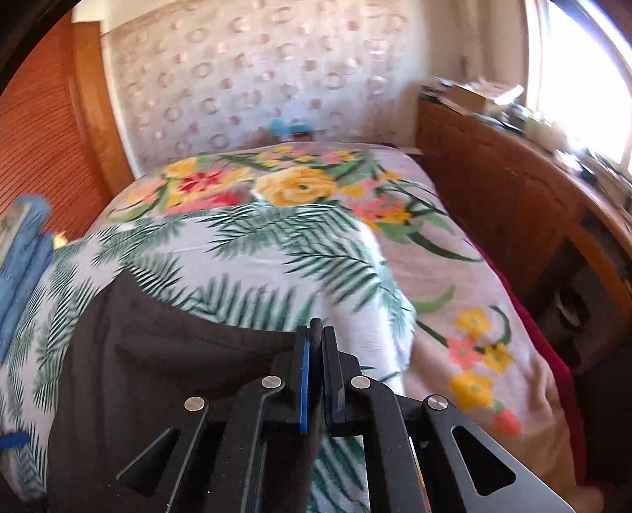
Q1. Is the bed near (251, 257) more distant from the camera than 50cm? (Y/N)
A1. N.

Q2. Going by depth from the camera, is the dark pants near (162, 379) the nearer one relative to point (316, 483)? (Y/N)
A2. N.

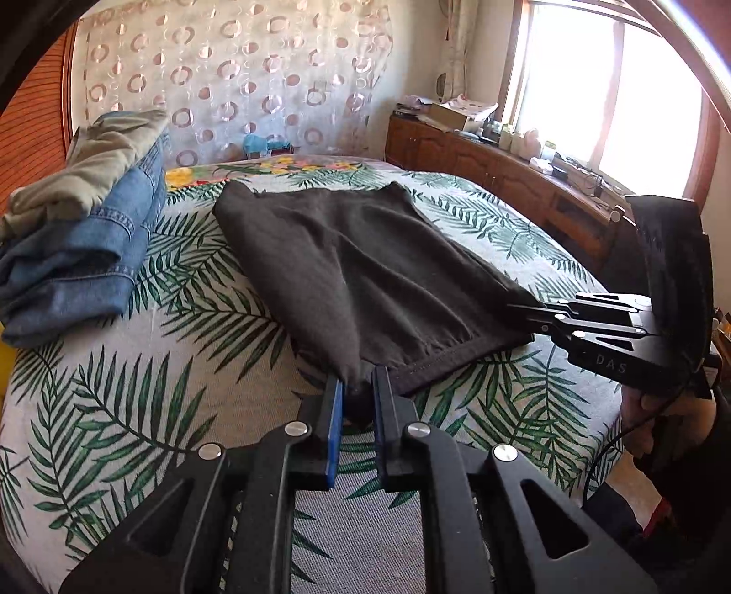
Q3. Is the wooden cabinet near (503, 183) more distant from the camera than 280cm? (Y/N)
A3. N.

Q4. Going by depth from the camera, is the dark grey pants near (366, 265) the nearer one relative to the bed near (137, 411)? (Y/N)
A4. N.

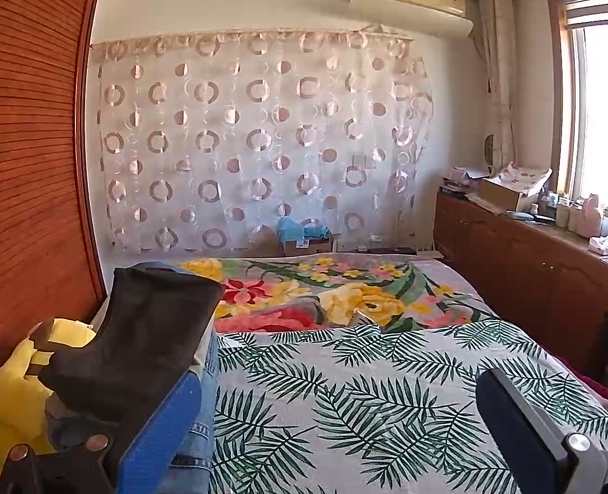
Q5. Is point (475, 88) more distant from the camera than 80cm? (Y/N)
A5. Y.

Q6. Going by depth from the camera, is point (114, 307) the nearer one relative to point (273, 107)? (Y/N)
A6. Y.

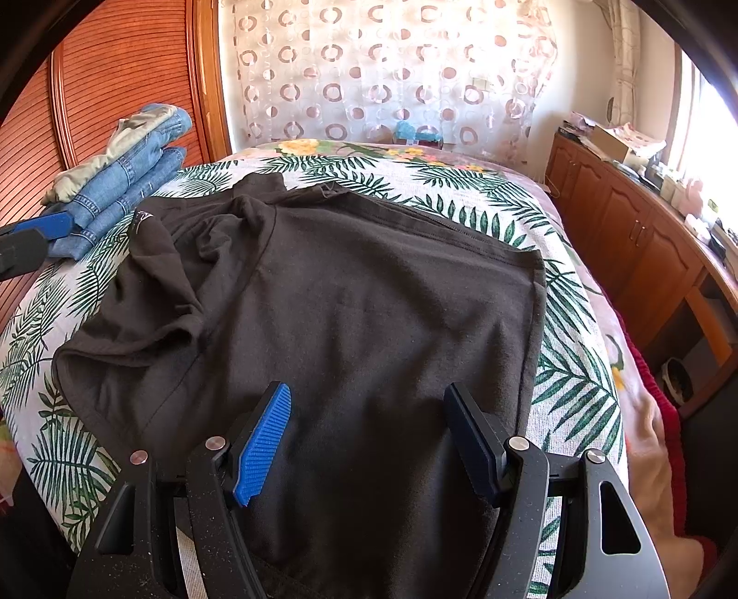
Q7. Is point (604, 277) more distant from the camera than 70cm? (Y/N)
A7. Y.

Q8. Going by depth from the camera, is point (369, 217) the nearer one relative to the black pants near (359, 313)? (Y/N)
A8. N.

